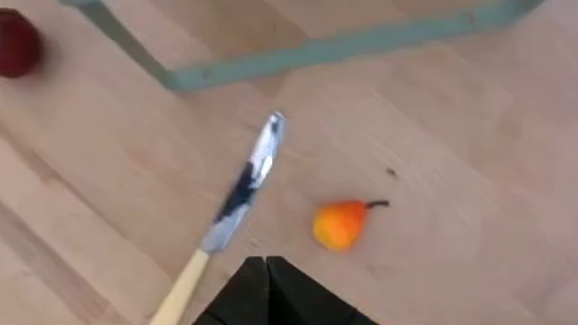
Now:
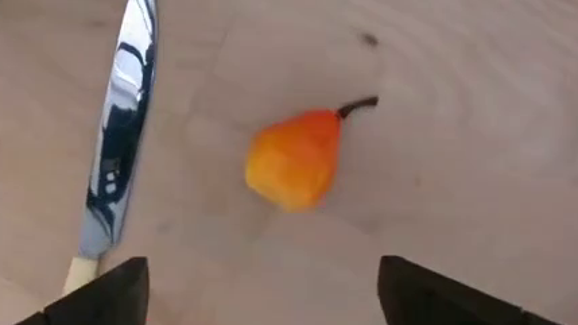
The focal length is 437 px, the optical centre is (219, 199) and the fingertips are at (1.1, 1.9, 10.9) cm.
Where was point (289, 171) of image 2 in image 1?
[338, 230]
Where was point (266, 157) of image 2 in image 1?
[328, 219]
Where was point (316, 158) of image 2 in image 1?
[354, 226]
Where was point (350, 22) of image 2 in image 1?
[382, 161]
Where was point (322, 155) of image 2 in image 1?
[357, 225]
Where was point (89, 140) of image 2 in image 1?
[225, 183]
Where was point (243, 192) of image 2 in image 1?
[306, 235]
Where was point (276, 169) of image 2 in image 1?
[332, 227]
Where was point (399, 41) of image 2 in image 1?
[406, 177]
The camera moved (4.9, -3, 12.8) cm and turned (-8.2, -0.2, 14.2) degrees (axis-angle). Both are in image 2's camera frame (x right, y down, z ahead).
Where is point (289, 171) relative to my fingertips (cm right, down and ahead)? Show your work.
Same point in image 1: (338, 230)
Lens distortion: small
Corrected for the turn = (338, 230) rotated by (8.2, 0.2, -14.2) degrees = (336, 137)
Disparity in x = 336 - 289 = 47 px
Pixels from centre = 336 - 219 = 117 px
Depth = (focal length · move right - pixels from centre · move ahead) / disparity = (437 · 4.9 - 117 · 12.8) / 47 = (2141.3 - 1497.6) / 47 = 643.7 / 47 = 13.7 cm
Right of the camera = (x - centre x) · depth / focal length = (289 - 219) · 13.7 / 437 = 2.2 cm
Down from the camera = (y - centre y) · depth / focal length = (171 - 199) · 13.7 / 437 = -0.9 cm
From the fingertips = (right, down, depth) - fingertips = (2.2, -0.9, 13.7) - (1.1, 1.9, 10.9) = (1.1, -2.8, 2.8) cm
Between the fingers? no
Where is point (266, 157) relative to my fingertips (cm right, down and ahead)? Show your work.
Same point in image 1: (328, 219)
Lens distortion: small
Corrected for the turn = (328, 219) rotated by (8.2, 0.2, -14.2) degrees = (324, 129)
Disparity in x = 324 - 266 = 58 px
Pixels from centre = 324 - 219 = 105 px
Depth = (focal length · move right - pixels from centre · move ahead) / disparity = (437 · 4.9 - 105 · 12.8) / 58 = (2141.3 - 1344) / 58 = 797.3 / 58 = 13.7 cm
Right of the camera = (x - centre x) · depth / focal length = (266 - 219) · 13.7 / 437 = 1.5 cm
Down from the camera = (y - centre y) · depth / focal length = (157 - 199) · 13.7 / 437 = -1.3 cm
From the fingertips = (right, down, depth) - fingertips = (1.5, -1.3, 13.7) - (1.1, 1.9, 10.9) = (0.4, -3.2, 2.8) cm
Between the fingers? no
